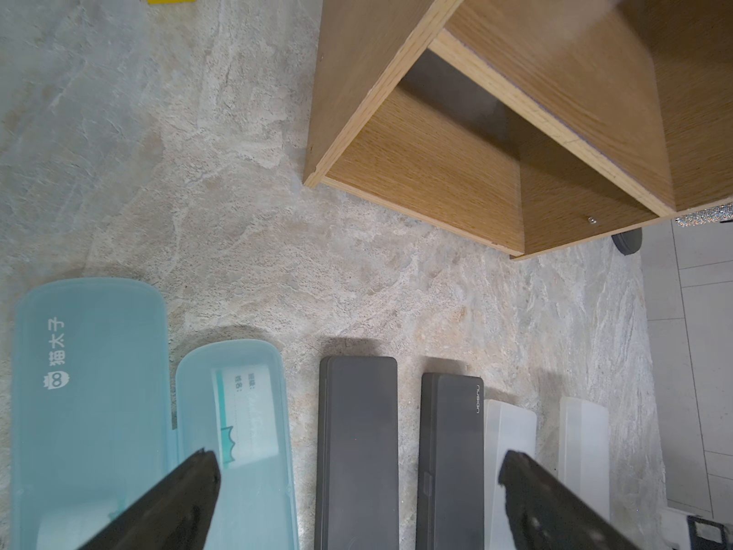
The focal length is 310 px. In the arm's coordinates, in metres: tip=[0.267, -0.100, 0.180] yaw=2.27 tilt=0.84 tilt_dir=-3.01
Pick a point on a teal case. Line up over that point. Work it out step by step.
Teal case: pixel (96, 443)
Spot straight below the gripper: (254, 402)
Offset right in the image: about -0.087 m
Offset up in the image: about -0.017 m
Image right, in the arm's axes = (cos(yaw), sin(yaw)) = (cos(2.27), sin(2.27)) = (-0.644, 0.765)
Image up, in the arm's axes = (-sin(yaw), cos(yaw)) = (-0.765, -0.644)
Move = offset right * image right + offset up * image up = -0.087 * (-0.644, 0.765) + (-0.017) * (-0.765, -0.644) = (0.069, -0.056) m
Target = tip + move = (0.267, -0.100) + (0.069, -0.056) = (0.336, -0.156) m
Distance to move = sqrt(0.069^2 + (-0.056)^2) = 0.089 m
Lined up already (within 0.02 m)? 0.089 >= 0.02, so no
